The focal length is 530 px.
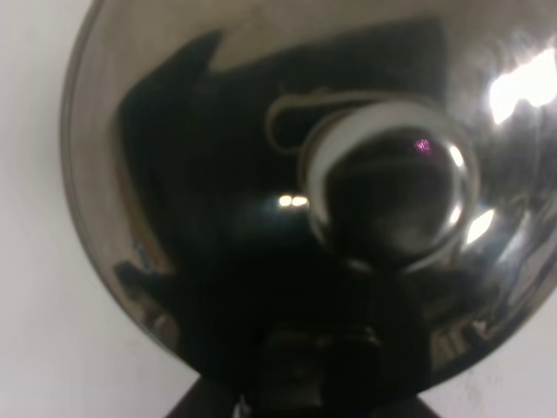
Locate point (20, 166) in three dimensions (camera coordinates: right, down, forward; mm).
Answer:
(-105, -18, 213)

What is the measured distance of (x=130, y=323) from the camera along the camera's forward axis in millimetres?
207

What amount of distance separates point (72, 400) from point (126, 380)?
0.070 feet

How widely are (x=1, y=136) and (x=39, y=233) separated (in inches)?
1.71

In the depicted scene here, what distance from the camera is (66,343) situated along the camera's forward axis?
0.205 metres

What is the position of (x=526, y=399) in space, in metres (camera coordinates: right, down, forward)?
(0.093, 0.072, 0.205)

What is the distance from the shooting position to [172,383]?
0.673ft

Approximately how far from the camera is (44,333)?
205 millimetres

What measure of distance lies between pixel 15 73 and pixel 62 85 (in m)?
0.022

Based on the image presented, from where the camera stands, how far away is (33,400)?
20.3 cm

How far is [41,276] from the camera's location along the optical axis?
0.679 ft

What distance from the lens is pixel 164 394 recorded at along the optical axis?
20.5 centimetres

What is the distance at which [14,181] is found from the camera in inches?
8.37
